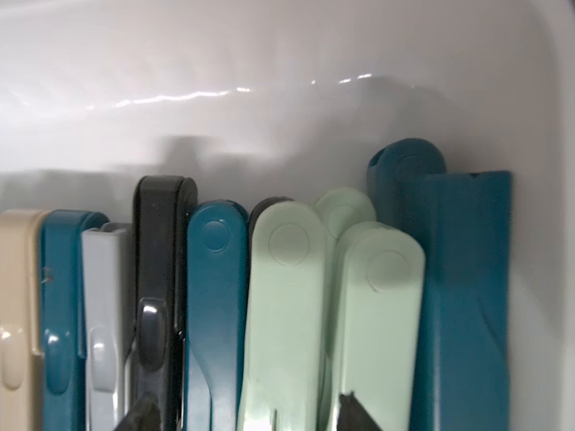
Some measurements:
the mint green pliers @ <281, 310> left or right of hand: right
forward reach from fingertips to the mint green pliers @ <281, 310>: 0.045 m
